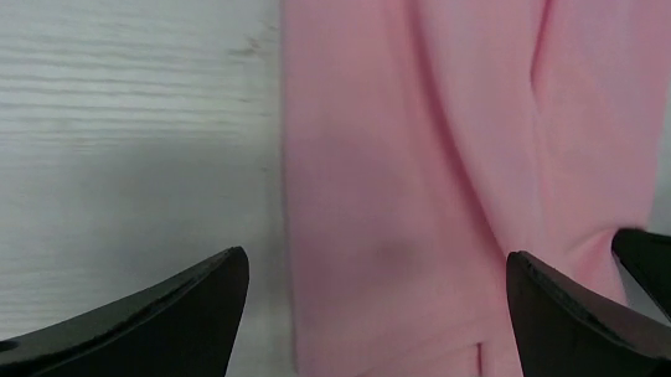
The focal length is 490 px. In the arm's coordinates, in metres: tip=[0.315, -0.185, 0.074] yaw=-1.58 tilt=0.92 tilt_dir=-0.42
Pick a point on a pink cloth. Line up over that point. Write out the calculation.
Pink cloth: pixel (480, 47)
Spot straight below the gripper: (327, 239)
Offset right in the picture ≈ 0.064 m
Offset up in the picture ≈ 0.079 m
Picture right, in the arm's axes = (cos(yaw), sin(yaw)) = (cos(-1.58), sin(-1.58)) = (-0.009, -1.000)
Picture up, in the arm's axes = (-sin(yaw), cos(yaw)) = (1.000, -0.009)
Move = offset right × picture right + offset up × picture up = 0.064 × (-0.009, -1.000) + 0.079 × (1.000, -0.009) = (0.078, -0.065) m
Goal = tip + move = (0.315, -0.185) + (0.078, -0.065) = (0.393, -0.250) m
Length of the move = √(0.078² + (-0.065)²) = 0.102 m
Lined up before moving (within 0.02 m)? 0.102 ≥ 0.02, so no
